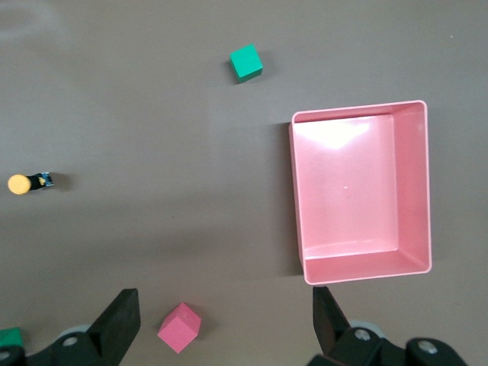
What gripper opening do I need for the green cube located at (245, 62), in m? Round it. Answer: Edge to edge, the green cube located at (245, 62) spans 0.06 meters.
Give me the depth of the red cube located at (180, 327). Give it in m. Round it. Answer: The camera sees the red cube located at (180, 327) at a depth of 0.58 meters.
Please tell me the depth of the button as seen from the camera. Give it in m. Round it. Answer: Along the camera's viewing axis, the button is 0.51 meters out.
